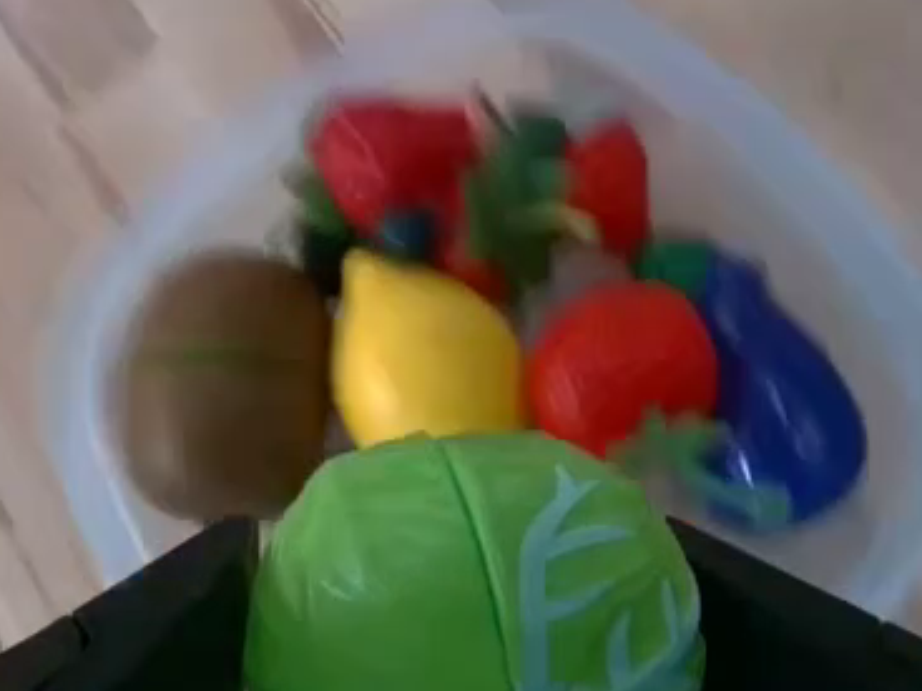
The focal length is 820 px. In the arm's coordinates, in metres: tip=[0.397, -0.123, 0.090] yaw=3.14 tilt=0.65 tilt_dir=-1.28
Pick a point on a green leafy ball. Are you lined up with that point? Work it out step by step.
Green leafy ball: pixel (473, 636)
Where the gripper would land if it went straight down: (466, 559)
Gap right in the picture: about 0.005 m
Gap up in the picture: about -0.010 m
Picture right, in the arm's axes = (cos(yaw), sin(yaw)) = (cos(3.14), sin(3.14)) = (-1.000, 0.002)
Picture up, in the arm's axes = (-sin(yaw), cos(yaw)) = (-0.002, -1.000)
Move = gap right * picture right + gap up * picture up = 0.005 * (-1.000, 0.002) + (-0.010) * (-0.002, -1.000) = (-0.005, 0.010) m
Goal = tip + move = (0.397, -0.123) + (-0.005, 0.010) = (0.392, -0.113) m
Distance to move = sqrt((-0.005)^2 + 0.010^2) = 0.011 m
Lined up (within 0.02 m)? 0.011 < 0.02, so yes
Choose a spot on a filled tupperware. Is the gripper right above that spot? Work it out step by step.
Filled tupperware: pixel (888, 335)
Where the gripper would land if it went straight down: (466, 559)
Gap right in the picture: about 0.088 m
Gap up in the picture: about 0.057 m
Picture right, in the arm's axes = (cos(yaw), sin(yaw)) = (cos(3.14), sin(3.14)) = (-1.000, 0.002)
Picture up, in the arm's axes = (-sin(yaw), cos(yaw)) = (-0.002, -1.000)
Move = gap right * picture right + gap up * picture up = 0.088 * (-1.000, 0.002) + 0.057 * (-0.002, -1.000) = (-0.088, -0.057) m
Goal = tip + move = (0.397, -0.123) + (-0.088, -0.057) = (0.309, -0.180) m
Distance to move = sqrt((-0.088)^2 + (-0.057)^2) = 0.105 m
Lined up (within 0.02 m)? 0.105 >= 0.02, so no
